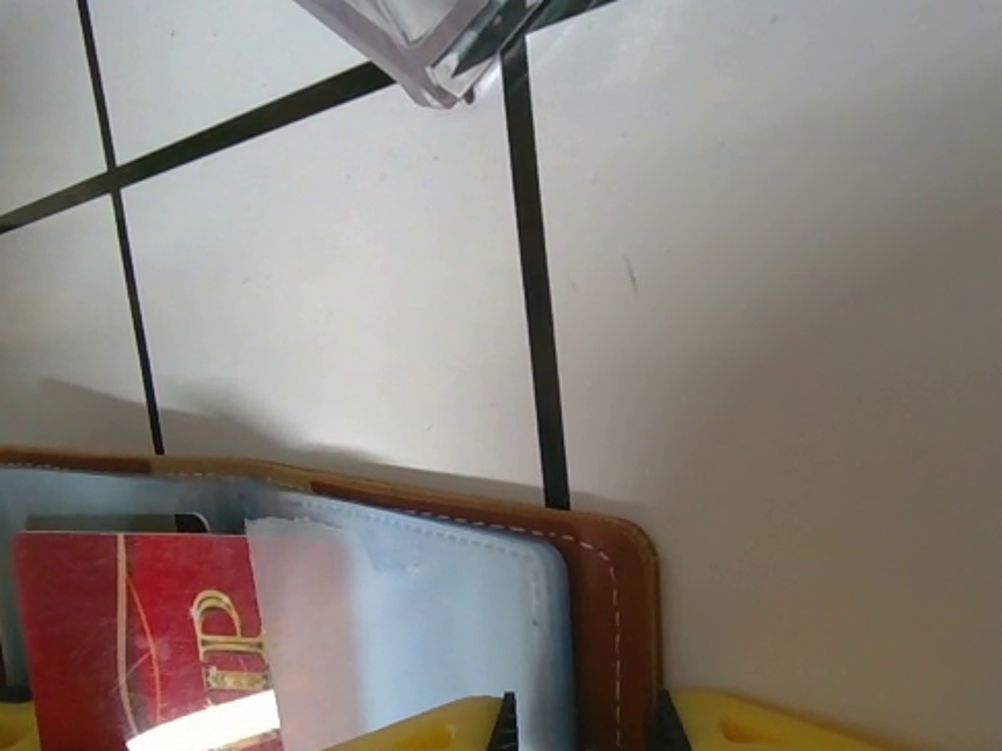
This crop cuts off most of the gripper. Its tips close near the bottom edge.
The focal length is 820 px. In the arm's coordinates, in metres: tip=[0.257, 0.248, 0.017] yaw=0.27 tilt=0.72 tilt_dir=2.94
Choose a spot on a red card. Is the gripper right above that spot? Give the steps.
Red card: pixel (128, 655)
Spot straight below the gripper: (595, 731)
Offset right in the image ≈ -0.077 m
Offset up in the image ≈ -0.004 m
Image right, in the arm's axes = (cos(yaw), sin(yaw)) = (cos(0.27), sin(0.27)) = (0.964, 0.267)
Image up, in the arm's axes = (-sin(yaw), cos(yaw)) = (-0.267, 0.964)
Move = offset right × image right + offset up × image up = -0.077 × (0.964, 0.267) + (-0.004) × (-0.267, 0.964) = (-0.073, -0.024) m
New position = tip + move = (0.257, 0.248) + (-0.073, -0.024) = (0.184, 0.224) m
Distance to move = √((-0.073)² + (-0.024)²) = 0.077 m
Lined up (within 0.02 m)? 0.077 ≥ 0.02, so no
